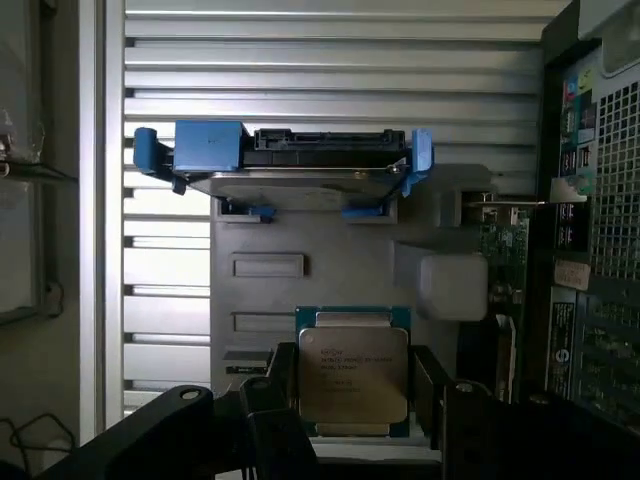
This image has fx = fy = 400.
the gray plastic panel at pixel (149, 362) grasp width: 2.9 cm
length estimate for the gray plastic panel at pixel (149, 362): 6.9 cm
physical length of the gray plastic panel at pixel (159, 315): 7.1 cm
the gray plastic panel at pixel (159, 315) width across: 3.0 cm
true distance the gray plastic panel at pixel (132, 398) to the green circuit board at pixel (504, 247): 30.9 cm
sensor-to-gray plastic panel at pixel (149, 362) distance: 32.3 cm
